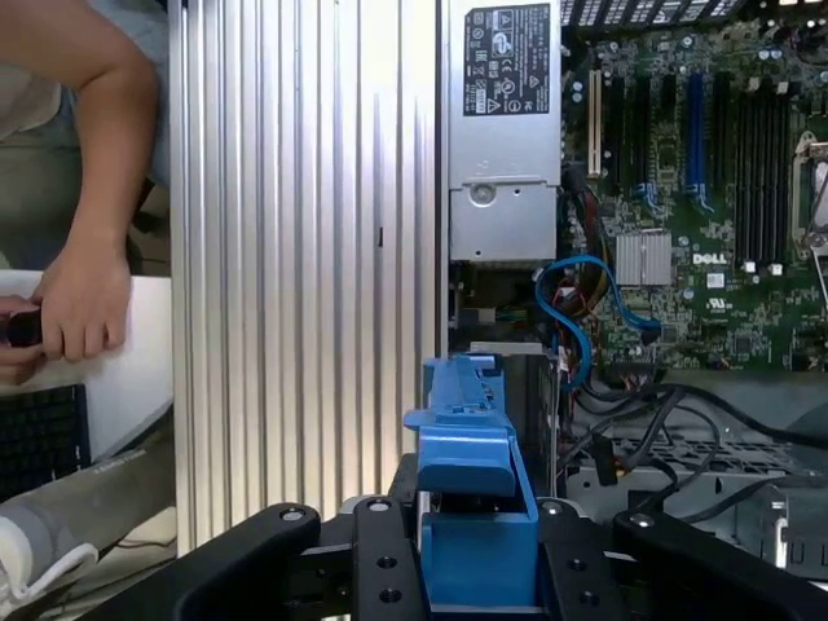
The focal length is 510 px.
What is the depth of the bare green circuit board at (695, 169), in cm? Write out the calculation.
Actual size ≈ 27.8 cm
Opposite edges: (695, 32), (695, 368)
Size in pixels = 368 - 32 = 336 px
Distance = focal length * actual size / size in pixels = 510 * 27.8 / 336 = 42.2 cm
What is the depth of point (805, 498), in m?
0.34
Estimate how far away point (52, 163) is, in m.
0.77
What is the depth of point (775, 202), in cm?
41.4
